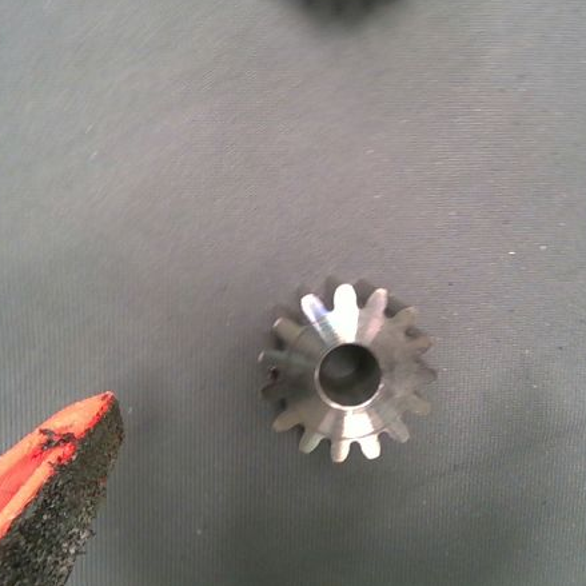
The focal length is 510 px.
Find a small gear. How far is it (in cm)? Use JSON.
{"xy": [349, 370], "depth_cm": 12.9}
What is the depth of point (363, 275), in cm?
13.5
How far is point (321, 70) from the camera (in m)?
0.128
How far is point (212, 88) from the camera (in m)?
0.126
